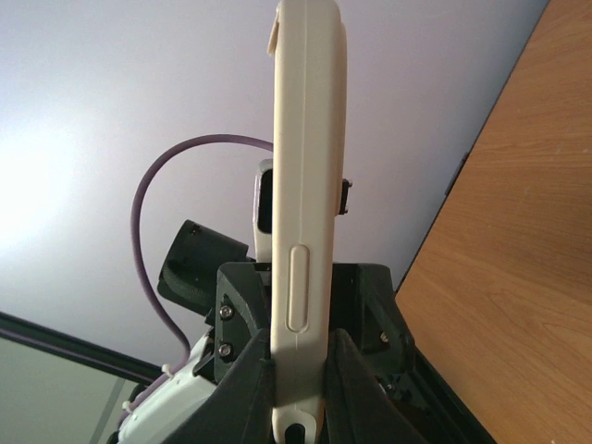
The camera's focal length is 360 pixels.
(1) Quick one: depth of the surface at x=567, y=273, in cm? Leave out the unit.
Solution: 34.7
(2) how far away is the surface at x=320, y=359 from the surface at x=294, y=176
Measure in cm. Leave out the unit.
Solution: 3.9
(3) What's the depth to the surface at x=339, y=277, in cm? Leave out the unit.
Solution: 21.6
